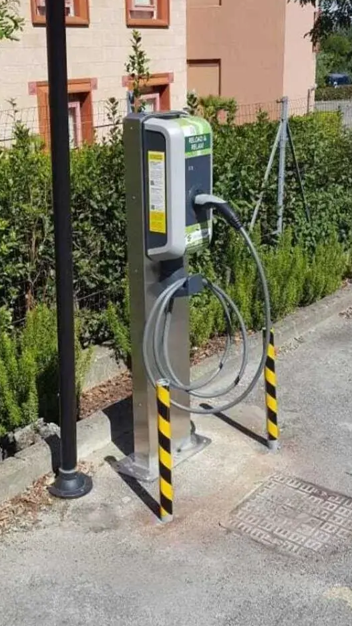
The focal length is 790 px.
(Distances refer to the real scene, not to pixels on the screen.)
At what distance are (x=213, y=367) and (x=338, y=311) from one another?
2.03 m

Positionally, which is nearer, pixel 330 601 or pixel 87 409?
pixel 330 601

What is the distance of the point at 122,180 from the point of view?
5960 millimetres

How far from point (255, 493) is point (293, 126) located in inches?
187

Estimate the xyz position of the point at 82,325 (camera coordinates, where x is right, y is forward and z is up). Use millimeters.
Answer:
(-698, 5887, -94)

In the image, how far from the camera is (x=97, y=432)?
16.0 ft

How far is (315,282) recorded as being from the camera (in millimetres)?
7347

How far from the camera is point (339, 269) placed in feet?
25.6

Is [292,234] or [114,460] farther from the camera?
[292,234]

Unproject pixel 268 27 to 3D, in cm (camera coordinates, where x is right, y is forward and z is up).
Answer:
(308, 2632, 957)

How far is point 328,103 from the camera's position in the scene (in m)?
15.7

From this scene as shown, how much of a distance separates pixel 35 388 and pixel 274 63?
77.6 feet

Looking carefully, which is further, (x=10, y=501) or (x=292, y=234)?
(x=292, y=234)

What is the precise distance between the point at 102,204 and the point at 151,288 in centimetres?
177

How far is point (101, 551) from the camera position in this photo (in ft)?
12.7

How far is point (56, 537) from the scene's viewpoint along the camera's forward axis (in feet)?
13.0

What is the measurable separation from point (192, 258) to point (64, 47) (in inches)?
125

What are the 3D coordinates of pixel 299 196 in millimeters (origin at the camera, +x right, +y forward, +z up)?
(1244, 7934, 1177)

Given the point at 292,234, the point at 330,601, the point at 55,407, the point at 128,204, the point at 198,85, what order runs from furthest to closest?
the point at 198,85 → the point at 292,234 → the point at 55,407 → the point at 128,204 → the point at 330,601

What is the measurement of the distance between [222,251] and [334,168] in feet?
7.31

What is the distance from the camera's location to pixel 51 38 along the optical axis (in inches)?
138

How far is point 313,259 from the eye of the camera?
756 centimetres

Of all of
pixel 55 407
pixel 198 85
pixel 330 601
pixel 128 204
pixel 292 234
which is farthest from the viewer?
pixel 198 85
